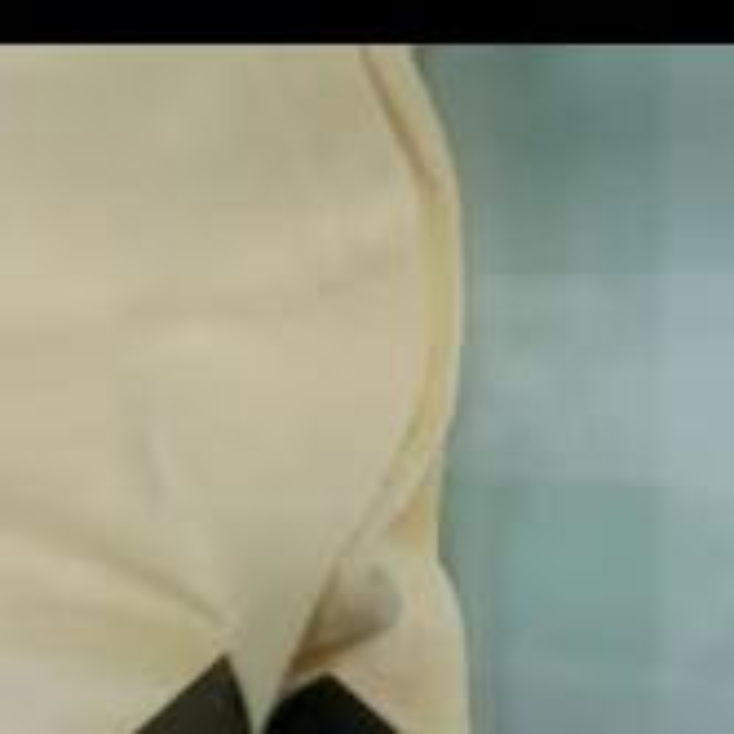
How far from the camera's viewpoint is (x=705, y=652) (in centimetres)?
21.3

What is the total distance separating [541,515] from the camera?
215mm

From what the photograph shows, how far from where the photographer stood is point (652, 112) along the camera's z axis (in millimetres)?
183

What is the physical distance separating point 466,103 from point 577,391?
58mm

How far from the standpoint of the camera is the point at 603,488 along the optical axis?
20.9 centimetres

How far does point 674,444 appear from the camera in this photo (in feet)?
0.66

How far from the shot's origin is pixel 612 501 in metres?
0.21

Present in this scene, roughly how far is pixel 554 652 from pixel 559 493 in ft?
0.13

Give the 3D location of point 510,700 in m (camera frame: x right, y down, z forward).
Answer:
(0.033, 0.077, 0.233)

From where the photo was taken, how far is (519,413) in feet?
0.69

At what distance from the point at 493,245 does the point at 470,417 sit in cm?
3.6

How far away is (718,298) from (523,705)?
10.2 centimetres

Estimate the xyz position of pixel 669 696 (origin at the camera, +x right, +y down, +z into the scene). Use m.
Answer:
(0.065, 0.071, 0.220)

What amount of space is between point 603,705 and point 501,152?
12.2 cm

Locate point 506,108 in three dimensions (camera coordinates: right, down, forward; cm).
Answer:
(2.4, -4.6, 19.1)

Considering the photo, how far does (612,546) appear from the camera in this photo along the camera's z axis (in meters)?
0.21

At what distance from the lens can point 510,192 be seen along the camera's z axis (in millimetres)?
195

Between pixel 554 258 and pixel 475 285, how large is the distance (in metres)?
0.02
